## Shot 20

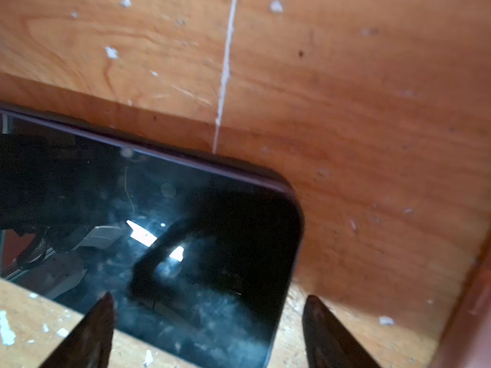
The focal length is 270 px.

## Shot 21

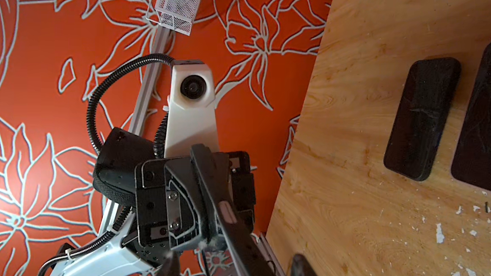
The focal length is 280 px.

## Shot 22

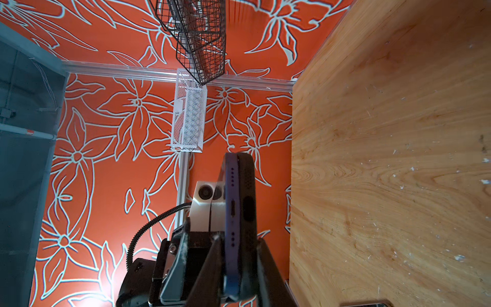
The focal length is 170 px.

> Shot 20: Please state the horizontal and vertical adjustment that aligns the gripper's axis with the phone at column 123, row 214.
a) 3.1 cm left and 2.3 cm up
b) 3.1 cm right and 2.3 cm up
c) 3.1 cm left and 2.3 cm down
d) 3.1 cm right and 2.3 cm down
a
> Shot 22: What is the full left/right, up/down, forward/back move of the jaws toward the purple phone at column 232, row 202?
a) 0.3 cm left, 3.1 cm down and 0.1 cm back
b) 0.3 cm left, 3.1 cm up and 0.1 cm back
b
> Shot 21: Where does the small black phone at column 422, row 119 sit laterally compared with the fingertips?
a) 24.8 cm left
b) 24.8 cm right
b
